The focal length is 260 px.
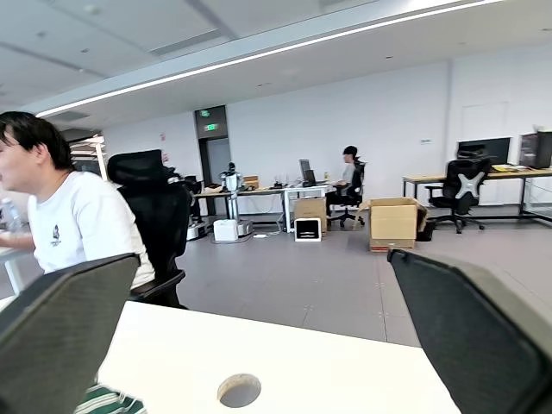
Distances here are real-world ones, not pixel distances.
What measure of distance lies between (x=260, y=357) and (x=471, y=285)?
0.340m

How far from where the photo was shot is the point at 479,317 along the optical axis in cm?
5.8

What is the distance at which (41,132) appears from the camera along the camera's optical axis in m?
0.815

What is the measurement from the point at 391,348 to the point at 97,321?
355mm

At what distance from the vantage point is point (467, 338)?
6.1 cm

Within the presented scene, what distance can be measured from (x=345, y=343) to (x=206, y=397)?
186 mm

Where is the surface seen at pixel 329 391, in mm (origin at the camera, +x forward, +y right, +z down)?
(288, 61, 181)

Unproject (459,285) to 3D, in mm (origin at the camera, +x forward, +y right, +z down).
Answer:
(63, 45, 14)

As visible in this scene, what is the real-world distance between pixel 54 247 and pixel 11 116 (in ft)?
1.370

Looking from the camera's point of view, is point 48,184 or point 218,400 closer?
point 218,400

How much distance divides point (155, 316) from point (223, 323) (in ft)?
0.504

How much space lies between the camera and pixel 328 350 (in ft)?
1.135

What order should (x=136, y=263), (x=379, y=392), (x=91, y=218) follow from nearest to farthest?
(x=136, y=263) < (x=379, y=392) < (x=91, y=218)

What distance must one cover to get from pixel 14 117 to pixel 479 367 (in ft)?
3.808

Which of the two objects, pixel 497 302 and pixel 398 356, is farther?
pixel 398 356

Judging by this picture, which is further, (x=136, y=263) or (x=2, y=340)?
(x=136, y=263)

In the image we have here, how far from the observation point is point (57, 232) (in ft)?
2.758

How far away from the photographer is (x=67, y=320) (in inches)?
2.43

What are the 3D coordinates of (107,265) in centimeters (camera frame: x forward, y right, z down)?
(7.9, -5.0, 1.2)

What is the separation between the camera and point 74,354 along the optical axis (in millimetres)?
62

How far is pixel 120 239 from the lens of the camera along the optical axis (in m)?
0.854

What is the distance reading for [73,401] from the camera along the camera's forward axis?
62mm

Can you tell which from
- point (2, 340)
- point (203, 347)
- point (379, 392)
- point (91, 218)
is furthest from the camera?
point (91, 218)
